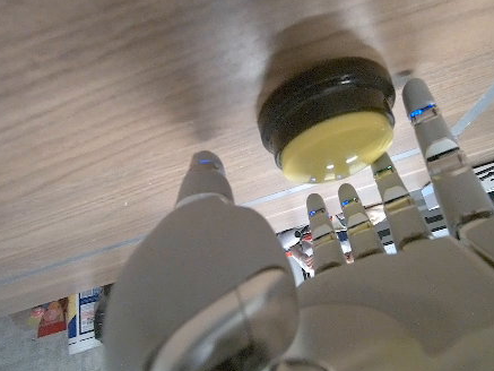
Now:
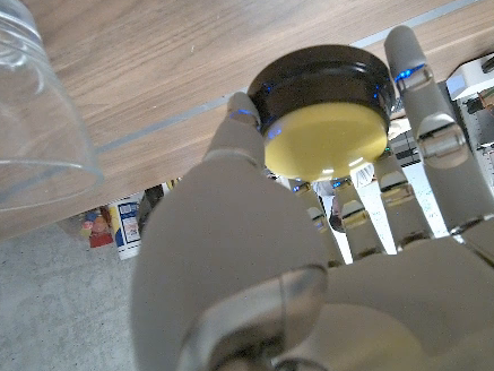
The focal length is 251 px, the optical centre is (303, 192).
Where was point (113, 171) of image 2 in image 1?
[55, 281]
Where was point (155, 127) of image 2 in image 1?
[98, 251]
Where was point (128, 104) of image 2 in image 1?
[58, 242]
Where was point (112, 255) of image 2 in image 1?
[62, 344]
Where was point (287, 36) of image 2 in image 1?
[238, 185]
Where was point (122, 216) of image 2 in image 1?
[81, 301]
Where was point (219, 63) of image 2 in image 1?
[164, 208]
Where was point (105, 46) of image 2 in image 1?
[12, 214]
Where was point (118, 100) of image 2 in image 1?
[43, 241]
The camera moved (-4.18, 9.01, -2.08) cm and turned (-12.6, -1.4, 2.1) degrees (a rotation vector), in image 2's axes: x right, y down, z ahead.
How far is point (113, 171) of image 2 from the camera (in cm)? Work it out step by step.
Same point in image 1: (55, 281)
Lens distortion: small, but non-square pixels can throw off triangulation
Depth by eye ≈ 45.8 cm
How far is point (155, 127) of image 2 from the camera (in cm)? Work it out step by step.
Same point in image 1: (98, 251)
Lens distortion: small, but non-square pixels can throw off triangulation
Depth by eye ≈ 35.1 cm
